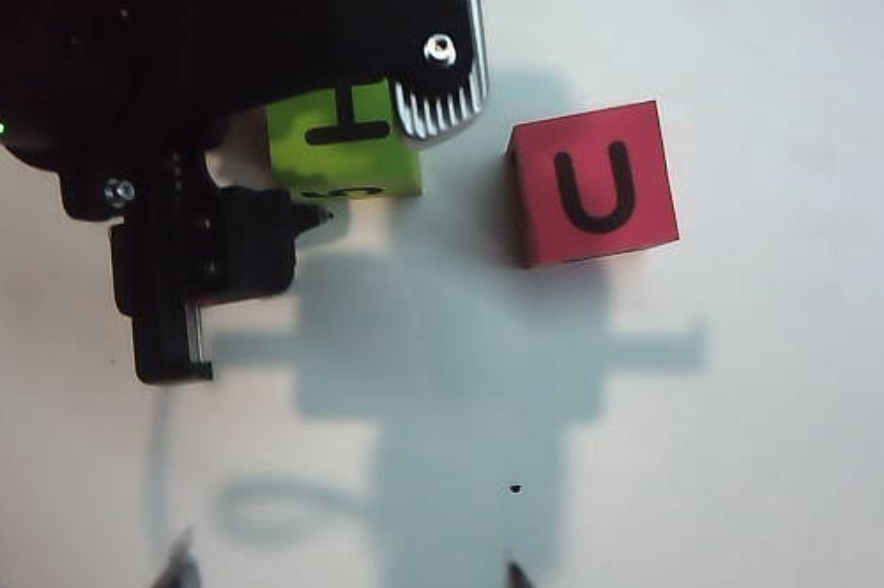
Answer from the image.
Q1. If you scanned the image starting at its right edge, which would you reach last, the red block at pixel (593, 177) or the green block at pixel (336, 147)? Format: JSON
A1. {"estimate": "the green block"}

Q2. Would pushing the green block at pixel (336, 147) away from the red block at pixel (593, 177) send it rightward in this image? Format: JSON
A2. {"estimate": "no"}

